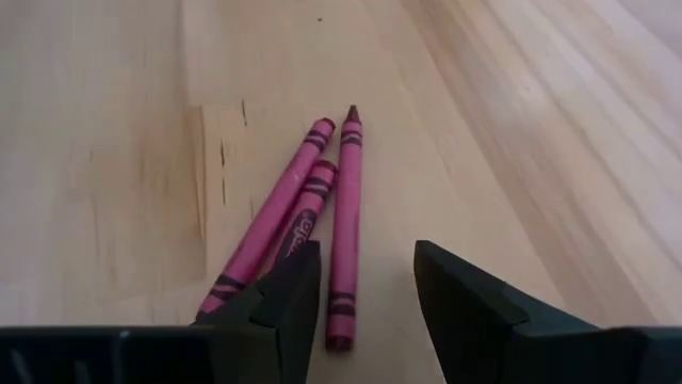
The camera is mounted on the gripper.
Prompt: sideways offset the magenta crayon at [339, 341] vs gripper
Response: 11 mm to the left

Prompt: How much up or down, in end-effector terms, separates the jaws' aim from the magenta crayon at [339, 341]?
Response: 18 mm down

